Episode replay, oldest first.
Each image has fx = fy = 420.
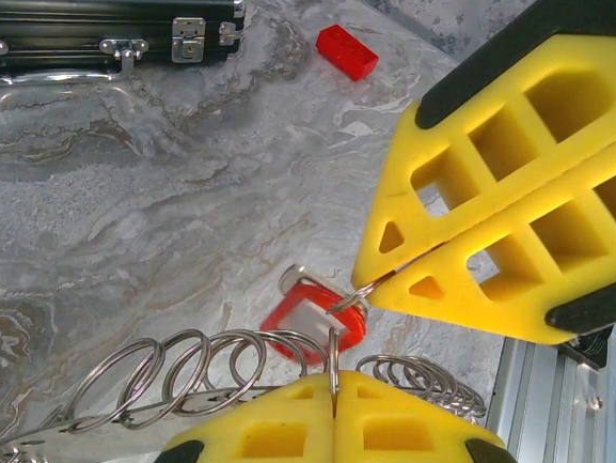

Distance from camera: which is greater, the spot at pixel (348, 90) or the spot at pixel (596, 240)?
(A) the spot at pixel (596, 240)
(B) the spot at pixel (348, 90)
B
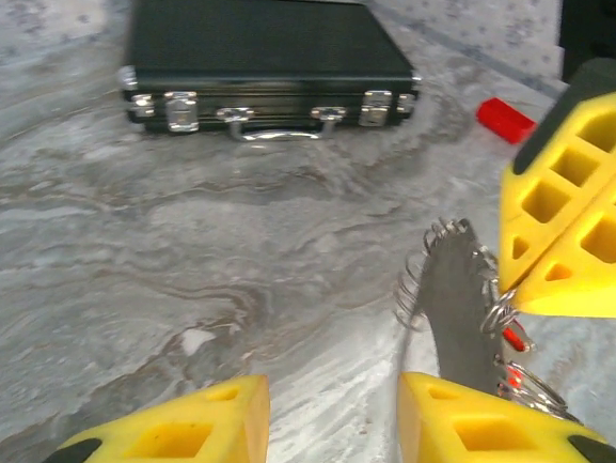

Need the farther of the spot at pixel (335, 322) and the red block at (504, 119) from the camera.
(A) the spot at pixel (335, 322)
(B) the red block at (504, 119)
B
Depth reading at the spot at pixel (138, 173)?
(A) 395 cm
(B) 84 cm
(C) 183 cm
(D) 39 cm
D
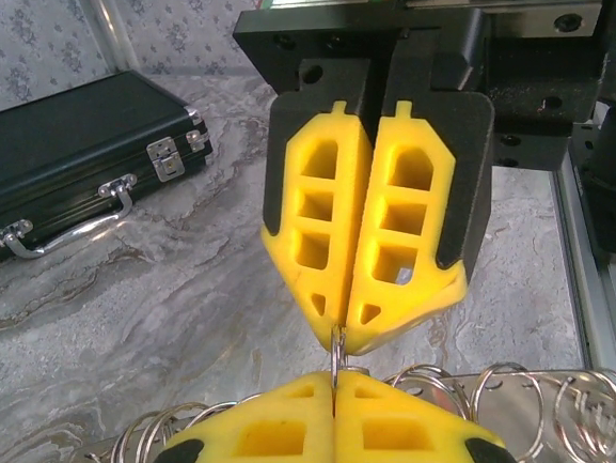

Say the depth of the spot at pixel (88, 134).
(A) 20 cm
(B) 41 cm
B
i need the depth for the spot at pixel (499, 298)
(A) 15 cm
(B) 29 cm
B
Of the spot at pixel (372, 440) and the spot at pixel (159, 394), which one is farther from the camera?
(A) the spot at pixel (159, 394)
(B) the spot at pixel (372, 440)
A
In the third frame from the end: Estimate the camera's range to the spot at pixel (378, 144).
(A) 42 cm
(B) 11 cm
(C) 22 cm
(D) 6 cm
A
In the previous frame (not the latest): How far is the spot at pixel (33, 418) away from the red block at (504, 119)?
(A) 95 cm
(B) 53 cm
B
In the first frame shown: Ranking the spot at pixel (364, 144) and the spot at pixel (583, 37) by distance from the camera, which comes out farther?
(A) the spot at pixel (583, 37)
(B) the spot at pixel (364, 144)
B
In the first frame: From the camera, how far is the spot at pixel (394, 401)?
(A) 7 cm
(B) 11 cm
A
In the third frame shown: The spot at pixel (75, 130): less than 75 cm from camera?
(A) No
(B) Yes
B
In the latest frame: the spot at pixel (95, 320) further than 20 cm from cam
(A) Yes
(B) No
A
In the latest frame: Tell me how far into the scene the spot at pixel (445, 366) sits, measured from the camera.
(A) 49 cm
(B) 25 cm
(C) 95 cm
B
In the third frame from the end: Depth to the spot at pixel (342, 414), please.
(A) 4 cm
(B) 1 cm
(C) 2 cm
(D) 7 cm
D
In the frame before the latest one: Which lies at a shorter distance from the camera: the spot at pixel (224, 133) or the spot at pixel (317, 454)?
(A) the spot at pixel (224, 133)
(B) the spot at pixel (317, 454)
B
